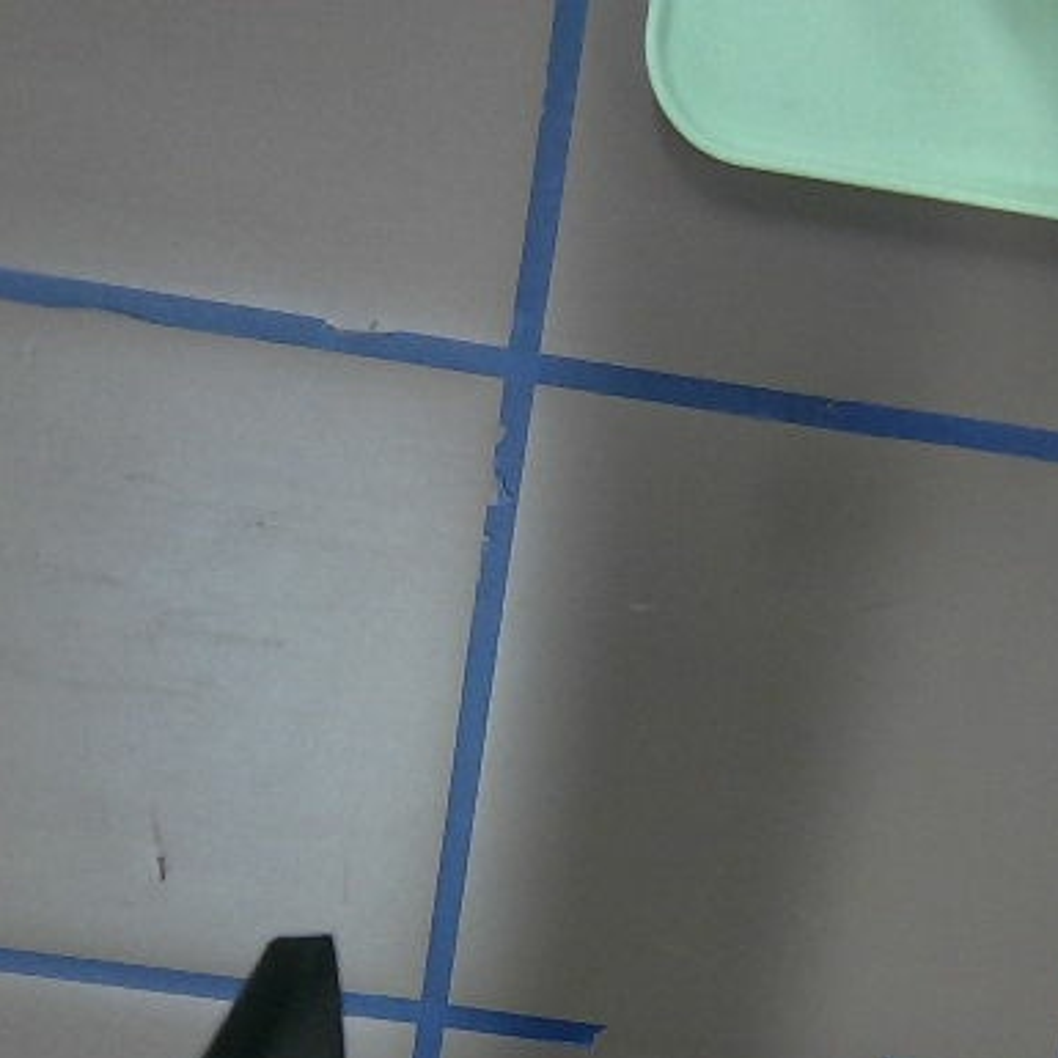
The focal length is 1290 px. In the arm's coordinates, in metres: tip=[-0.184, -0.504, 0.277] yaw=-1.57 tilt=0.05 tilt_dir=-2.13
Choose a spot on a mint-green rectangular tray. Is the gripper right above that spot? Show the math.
Mint-green rectangular tray: at (987, 103)
Going straight down, the gripper lands at: (651, 582)
Error right in the image ≈ 0.102 m
Error up in the image ≈ 0.147 m
Image right, in the arm's axes = (cos(yaw), sin(yaw)) = (cos(-1.57), sin(-1.57)) = (0.001, -1.000)
Image up, in the arm's axes = (-sin(yaw), cos(yaw)) = (1.000, 0.001)
Move = error right · image right + error up · image up = 0.102 · (0.001, -1.000) + 0.147 · (1.000, 0.001) = (0.147, -0.102) m
Goal = tip + move = (-0.184, -0.504) + (0.147, -0.102) = (-0.037, -0.606) m
Length of the move = √(0.147² + (-0.102)²) = 0.179 m
Lined up (within 0.02 m)? 0.179 ≥ 0.02, so no
